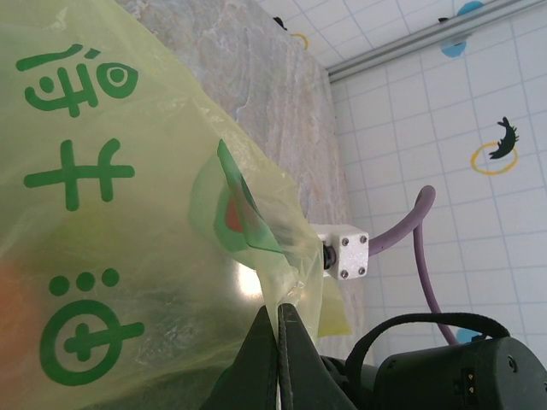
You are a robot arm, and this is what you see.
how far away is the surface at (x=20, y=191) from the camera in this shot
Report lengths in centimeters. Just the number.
15.9

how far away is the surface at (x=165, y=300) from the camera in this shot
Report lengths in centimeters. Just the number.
17.2

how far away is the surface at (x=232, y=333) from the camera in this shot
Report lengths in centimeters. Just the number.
16.1

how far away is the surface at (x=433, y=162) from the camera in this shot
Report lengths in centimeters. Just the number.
72.5

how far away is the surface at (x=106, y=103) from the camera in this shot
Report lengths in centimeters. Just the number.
17.8

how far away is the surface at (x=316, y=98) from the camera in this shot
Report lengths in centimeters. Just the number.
69.1

